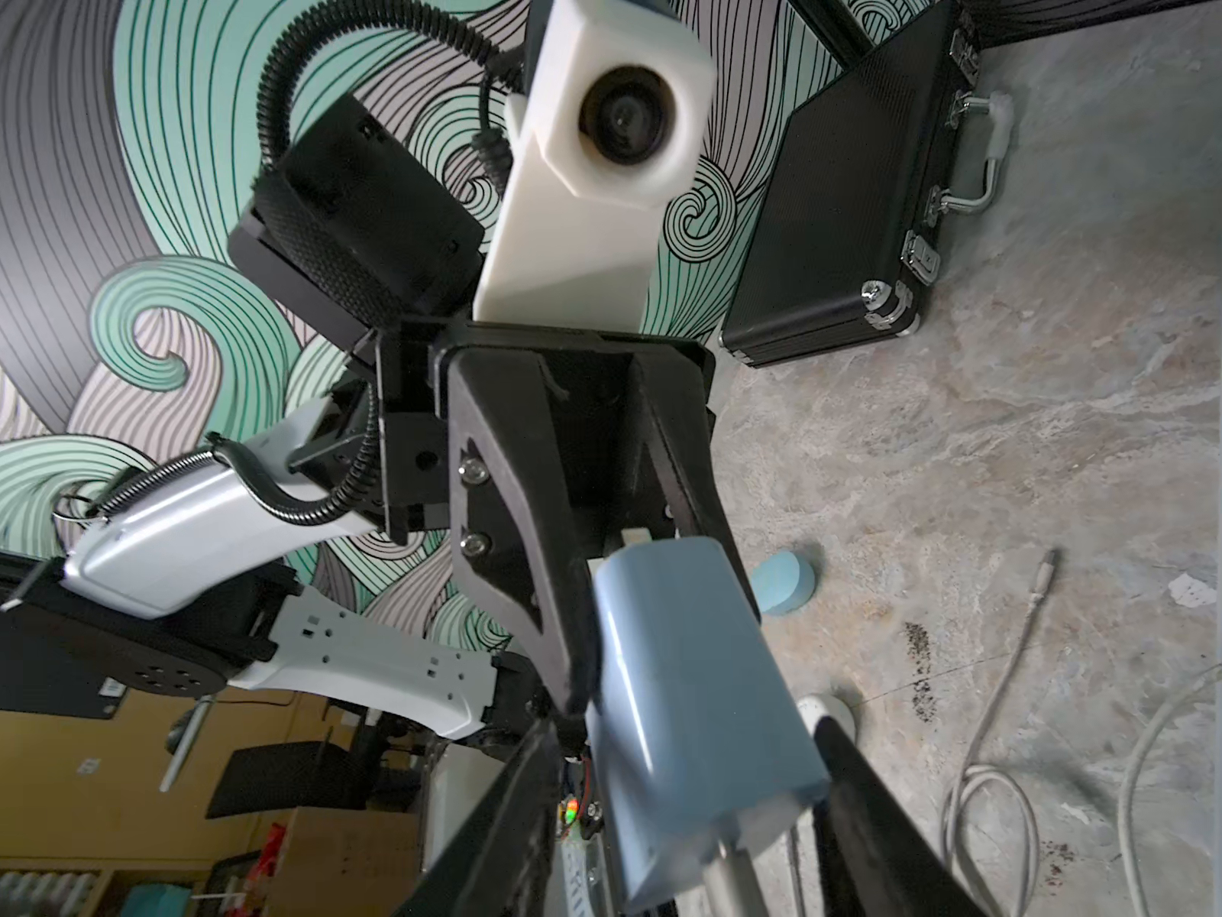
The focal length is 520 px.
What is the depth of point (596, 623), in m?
0.09
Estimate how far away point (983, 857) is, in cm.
26.9
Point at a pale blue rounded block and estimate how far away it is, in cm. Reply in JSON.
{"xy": [687, 684], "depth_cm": 7.9}
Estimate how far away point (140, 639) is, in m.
0.32
